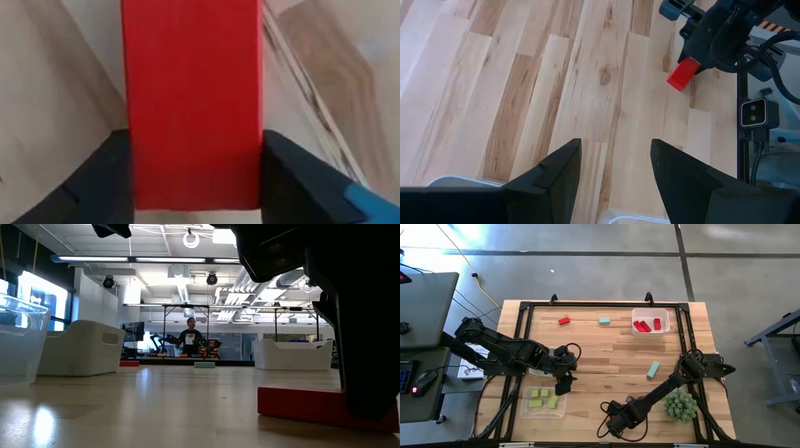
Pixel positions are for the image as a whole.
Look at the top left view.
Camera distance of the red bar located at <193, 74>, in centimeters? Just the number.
9.2

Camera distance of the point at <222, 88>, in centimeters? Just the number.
9.4

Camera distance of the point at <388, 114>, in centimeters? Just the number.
10.8

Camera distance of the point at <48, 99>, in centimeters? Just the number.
10.5

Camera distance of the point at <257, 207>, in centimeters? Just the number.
9.9

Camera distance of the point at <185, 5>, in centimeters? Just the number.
8.7

